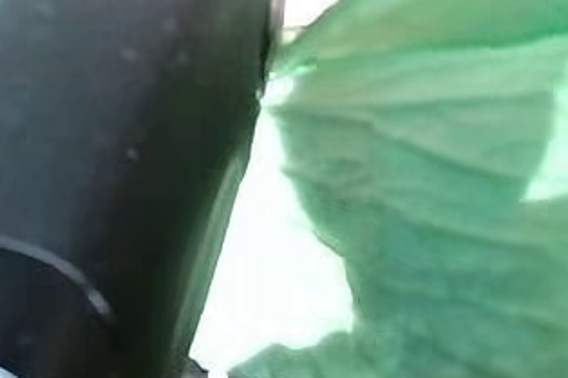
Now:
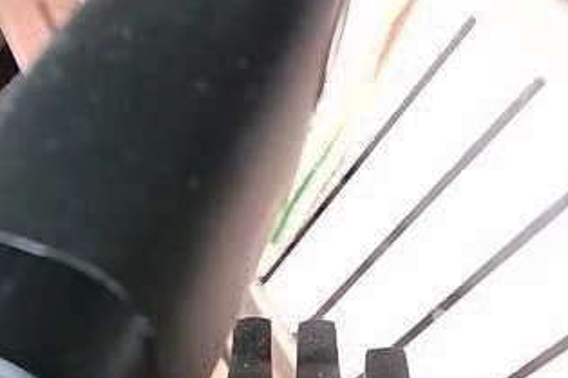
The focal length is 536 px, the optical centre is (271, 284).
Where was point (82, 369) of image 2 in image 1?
on the gripper
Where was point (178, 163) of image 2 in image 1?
on the gripper
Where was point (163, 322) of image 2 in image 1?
on the gripper
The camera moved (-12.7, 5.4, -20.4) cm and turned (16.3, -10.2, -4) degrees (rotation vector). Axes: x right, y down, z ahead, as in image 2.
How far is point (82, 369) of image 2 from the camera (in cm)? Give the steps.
Same point in image 1: it moves with the camera, so can't triangulate
Estimated depth ≈ 5.1 cm
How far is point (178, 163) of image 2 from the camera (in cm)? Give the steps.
Same point in image 1: it moves with the camera, so can't triangulate
Estimated depth ≈ 6.2 cm
